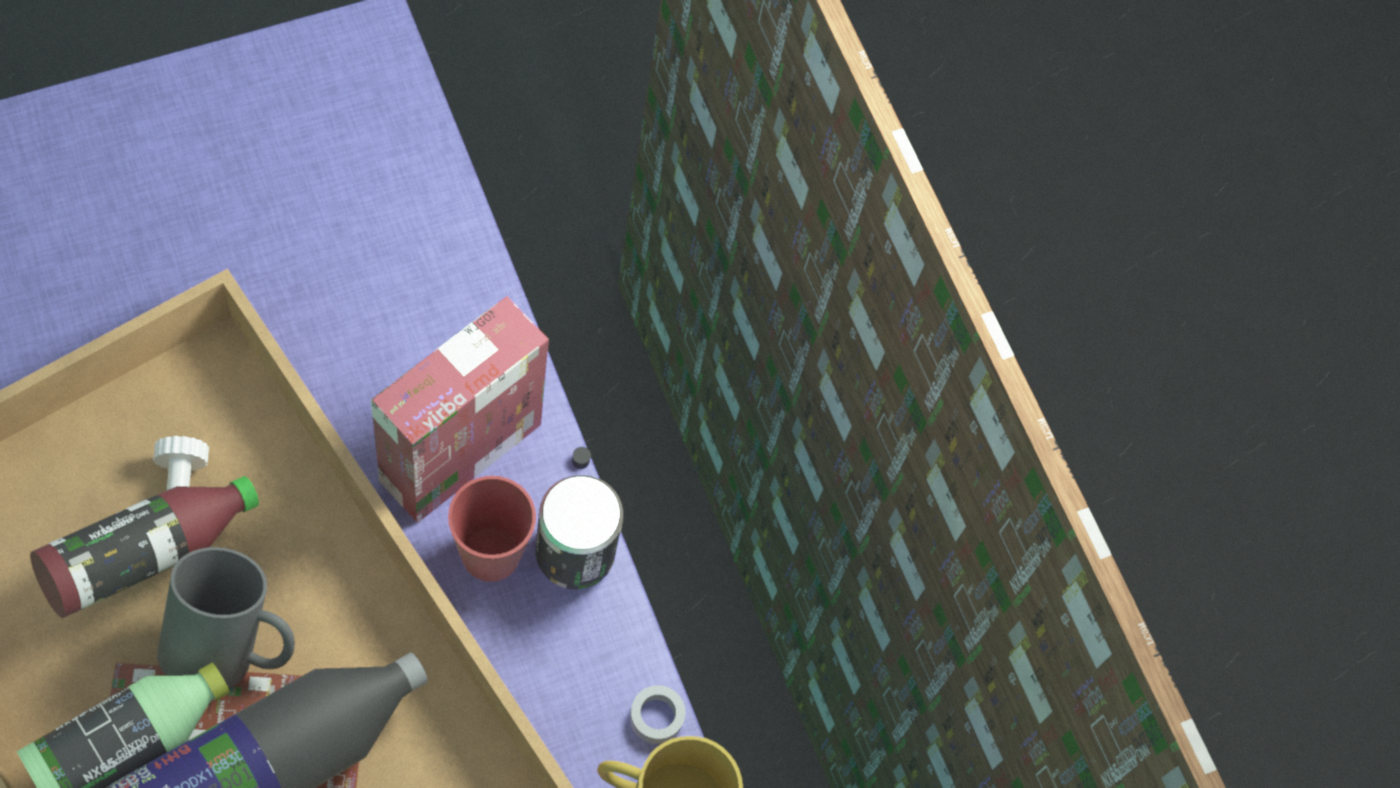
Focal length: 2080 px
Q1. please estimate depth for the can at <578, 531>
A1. 1.81 metres

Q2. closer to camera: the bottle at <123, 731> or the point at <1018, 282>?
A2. the bottle at <123, 731>

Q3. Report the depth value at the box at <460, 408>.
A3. 1.76 metres

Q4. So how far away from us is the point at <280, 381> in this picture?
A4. 1.92 metres

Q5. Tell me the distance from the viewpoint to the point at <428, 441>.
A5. 1.76 metres

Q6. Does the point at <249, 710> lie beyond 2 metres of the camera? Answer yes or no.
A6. no

